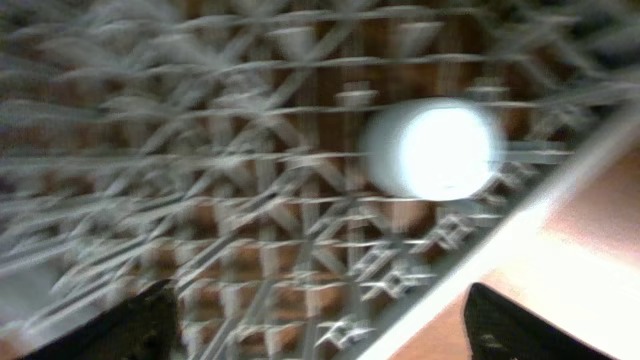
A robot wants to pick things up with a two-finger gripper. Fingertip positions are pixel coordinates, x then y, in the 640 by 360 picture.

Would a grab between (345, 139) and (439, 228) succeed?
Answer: No

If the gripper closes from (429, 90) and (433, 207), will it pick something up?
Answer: Yes

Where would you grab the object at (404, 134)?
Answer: [[423, 209], [436, 89]]

